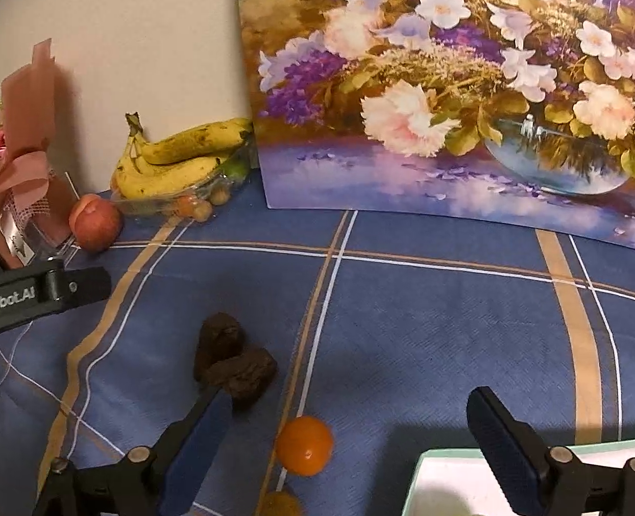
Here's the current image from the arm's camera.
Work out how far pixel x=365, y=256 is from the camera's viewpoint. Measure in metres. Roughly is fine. 0.27 m
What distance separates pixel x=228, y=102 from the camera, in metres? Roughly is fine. 0.37 m
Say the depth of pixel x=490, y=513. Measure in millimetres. 112 mm
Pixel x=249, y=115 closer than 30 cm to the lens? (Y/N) N
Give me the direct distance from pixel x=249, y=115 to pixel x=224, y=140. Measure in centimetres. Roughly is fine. 9 cm
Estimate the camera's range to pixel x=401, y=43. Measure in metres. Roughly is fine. 0.22 m
